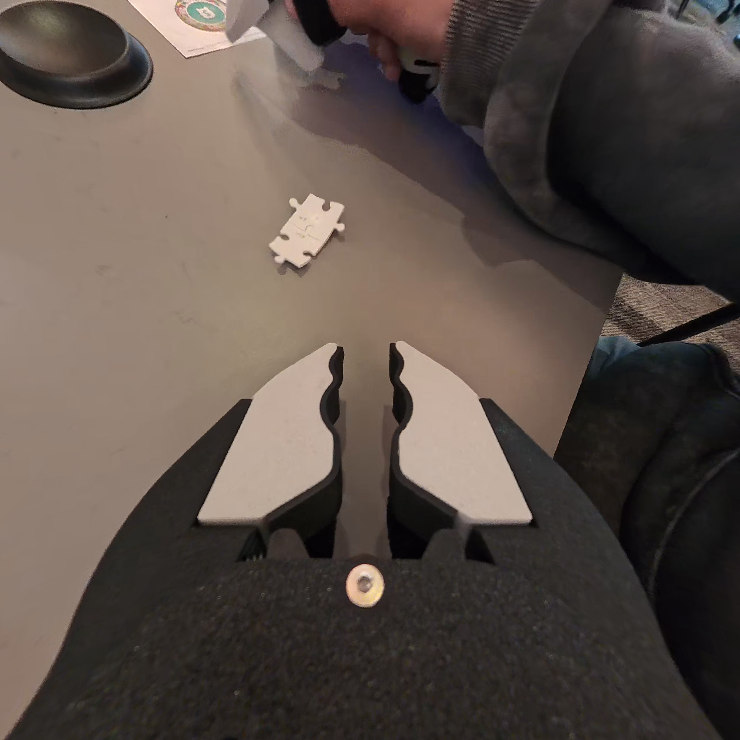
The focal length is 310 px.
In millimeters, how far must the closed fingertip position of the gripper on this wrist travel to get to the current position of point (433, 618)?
109

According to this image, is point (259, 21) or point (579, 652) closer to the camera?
point (579, 652)

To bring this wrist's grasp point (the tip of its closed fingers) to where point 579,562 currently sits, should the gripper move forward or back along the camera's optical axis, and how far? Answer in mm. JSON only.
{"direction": "back", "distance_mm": 88}

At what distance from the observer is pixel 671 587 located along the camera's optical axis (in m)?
0.202

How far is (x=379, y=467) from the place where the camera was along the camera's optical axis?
0.551 feet

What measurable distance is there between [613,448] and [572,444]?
33 mm

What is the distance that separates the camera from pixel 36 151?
184 mm

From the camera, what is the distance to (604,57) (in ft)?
0.560

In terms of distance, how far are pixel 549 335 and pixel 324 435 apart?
0.202m

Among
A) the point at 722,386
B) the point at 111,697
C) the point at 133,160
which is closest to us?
the point at 111,697

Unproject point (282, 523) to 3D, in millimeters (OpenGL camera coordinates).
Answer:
(-18, -31, -64)

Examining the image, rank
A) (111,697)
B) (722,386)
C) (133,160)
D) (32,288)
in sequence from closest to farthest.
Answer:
(111,697) < (32,288) < (133,160) < (722,386)

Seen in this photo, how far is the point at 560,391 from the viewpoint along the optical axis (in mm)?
207

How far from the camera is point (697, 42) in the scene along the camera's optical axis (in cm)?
16.1

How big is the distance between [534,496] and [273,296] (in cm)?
16.8

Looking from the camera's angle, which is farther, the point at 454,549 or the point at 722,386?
the point at 722,386

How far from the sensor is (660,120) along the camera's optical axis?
0.172 metres

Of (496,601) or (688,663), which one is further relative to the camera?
(688,663)

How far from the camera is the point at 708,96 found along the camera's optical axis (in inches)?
6.38

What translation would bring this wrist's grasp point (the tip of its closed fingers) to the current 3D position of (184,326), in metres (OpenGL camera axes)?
(-0.101, 0.014, -0.027)

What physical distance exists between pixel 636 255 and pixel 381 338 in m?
0.223

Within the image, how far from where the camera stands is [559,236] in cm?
24.6

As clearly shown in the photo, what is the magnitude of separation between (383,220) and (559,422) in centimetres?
18.2

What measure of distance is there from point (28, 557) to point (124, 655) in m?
0.142

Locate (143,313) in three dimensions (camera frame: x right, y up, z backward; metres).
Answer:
(-0.123, 0.031, -0.168)

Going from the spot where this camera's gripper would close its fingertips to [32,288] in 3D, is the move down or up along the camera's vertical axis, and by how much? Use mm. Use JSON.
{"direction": "up", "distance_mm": 33}

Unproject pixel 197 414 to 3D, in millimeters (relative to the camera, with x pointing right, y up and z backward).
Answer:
(-87, -22, -158)
